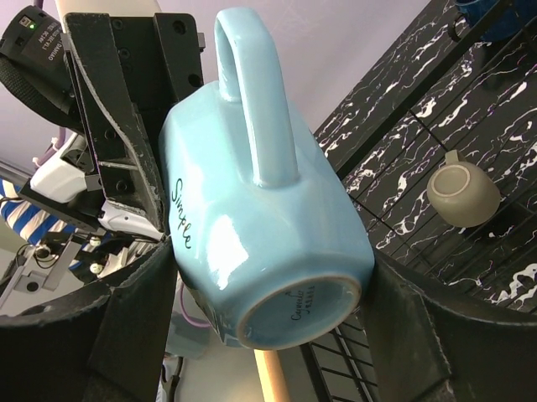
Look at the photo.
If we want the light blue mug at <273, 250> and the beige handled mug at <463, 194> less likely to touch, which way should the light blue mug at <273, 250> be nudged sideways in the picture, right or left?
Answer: left
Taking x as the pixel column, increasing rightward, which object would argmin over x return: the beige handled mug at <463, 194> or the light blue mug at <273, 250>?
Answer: the light blue mug
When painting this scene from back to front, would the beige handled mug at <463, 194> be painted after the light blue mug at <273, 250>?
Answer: no
